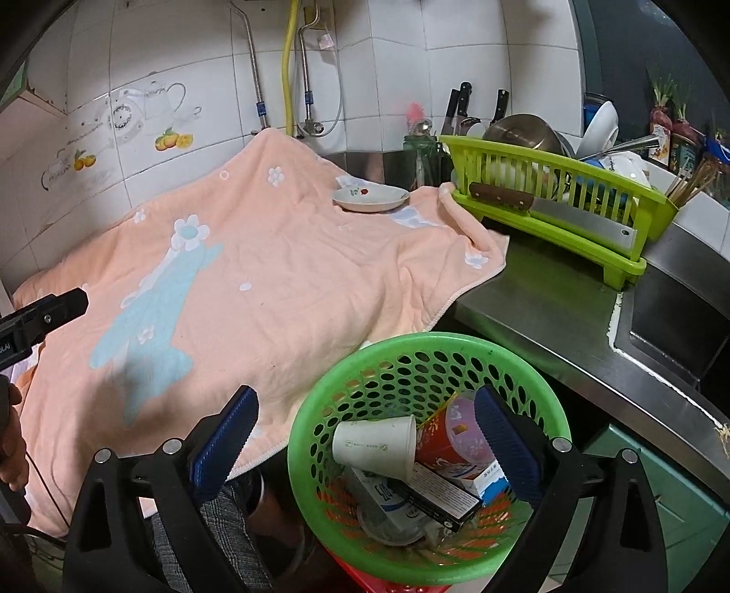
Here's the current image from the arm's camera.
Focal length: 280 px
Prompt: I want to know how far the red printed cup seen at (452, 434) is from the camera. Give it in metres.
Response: 0.260 metres

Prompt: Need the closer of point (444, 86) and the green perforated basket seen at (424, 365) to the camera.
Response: the green perforated basket seen at (424, 365)

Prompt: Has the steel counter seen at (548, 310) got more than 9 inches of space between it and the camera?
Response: yes

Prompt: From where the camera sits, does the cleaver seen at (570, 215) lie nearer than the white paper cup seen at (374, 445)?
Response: no

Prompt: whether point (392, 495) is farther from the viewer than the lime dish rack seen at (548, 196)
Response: no

